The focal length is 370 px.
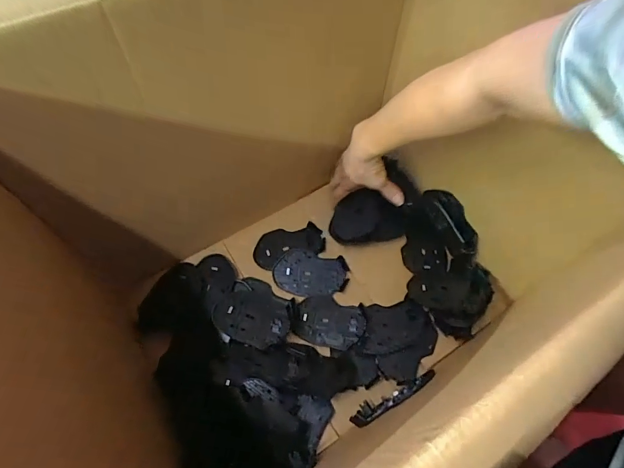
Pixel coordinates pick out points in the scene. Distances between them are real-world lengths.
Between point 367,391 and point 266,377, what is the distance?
14.0 centimetres

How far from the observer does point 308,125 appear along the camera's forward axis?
2.251ft

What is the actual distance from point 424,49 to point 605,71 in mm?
382

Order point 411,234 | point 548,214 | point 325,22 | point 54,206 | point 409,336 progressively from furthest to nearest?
point 411,234 > point 409,336 > point 325,22 > point 548,214 > point 54,206

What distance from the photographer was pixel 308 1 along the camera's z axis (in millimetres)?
448

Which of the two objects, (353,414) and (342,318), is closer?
(353,414)

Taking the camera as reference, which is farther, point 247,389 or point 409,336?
point 409,336

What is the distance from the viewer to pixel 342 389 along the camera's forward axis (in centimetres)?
50.1

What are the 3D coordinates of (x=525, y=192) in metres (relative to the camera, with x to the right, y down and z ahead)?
(0.261, -0.051, 0.459)

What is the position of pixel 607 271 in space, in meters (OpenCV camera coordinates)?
(0.310, 0.040, 0.393)

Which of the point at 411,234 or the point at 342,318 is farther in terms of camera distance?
the point at 411,234

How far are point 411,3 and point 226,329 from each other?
49.2cm

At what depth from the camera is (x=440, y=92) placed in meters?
0.338

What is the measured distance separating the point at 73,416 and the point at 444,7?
0.669 meters

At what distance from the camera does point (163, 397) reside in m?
0.475

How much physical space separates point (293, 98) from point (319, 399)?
47.3 cm

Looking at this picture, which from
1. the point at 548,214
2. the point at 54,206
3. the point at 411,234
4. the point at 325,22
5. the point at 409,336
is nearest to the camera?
the point at 54,206

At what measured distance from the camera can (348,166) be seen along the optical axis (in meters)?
0.526

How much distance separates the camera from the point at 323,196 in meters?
0.652

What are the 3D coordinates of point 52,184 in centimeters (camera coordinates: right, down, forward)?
(-26.5, -5.0, 38.2)

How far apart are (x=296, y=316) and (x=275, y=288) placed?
0.188 ft

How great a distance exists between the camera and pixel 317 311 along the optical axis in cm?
56.8

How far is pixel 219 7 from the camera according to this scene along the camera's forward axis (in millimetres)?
476
